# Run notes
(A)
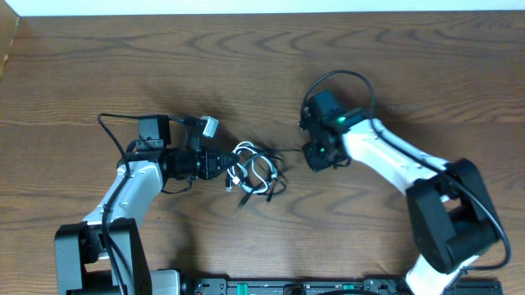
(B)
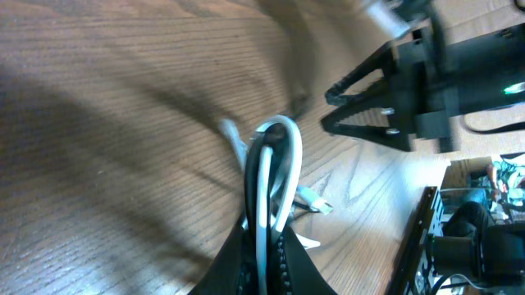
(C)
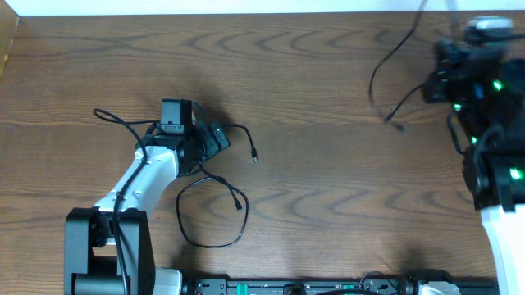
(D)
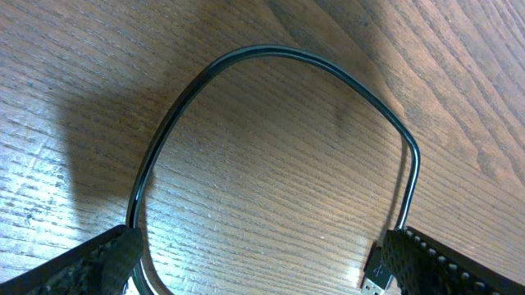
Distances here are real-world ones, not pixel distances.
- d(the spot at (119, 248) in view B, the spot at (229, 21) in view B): 19.2 cm
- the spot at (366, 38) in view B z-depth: 48.6 cm
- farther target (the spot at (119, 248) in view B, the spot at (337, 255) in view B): The spot at (337, 255) in view B
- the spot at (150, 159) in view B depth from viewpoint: 16.2 cm
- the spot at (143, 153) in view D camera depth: 10.9 cm
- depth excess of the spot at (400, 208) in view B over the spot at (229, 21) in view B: 23.8 cm
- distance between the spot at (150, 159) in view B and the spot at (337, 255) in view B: 23.2 cm
